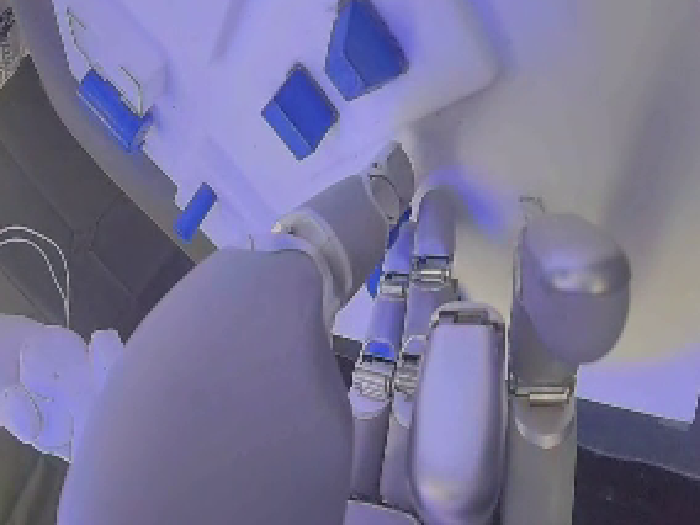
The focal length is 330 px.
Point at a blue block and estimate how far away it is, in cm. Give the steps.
Location: (299, 112)
Opposite edges: (282, 90), (322, 140)
Span in the image = √((322 - 282)² + (140 - 90)²) = 64 px
Actual span ≈ 2.0 cm
Distance from the camera = focal length · actual span / span in the image = 330 · 2.0 / 64 = 10.3 cm
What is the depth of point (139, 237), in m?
1.278
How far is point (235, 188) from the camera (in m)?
0.229
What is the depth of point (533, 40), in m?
0.064
